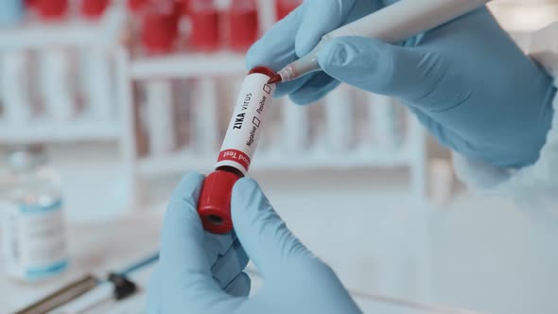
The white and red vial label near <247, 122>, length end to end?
4 centimetres.

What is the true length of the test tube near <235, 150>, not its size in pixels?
8 centimetres.

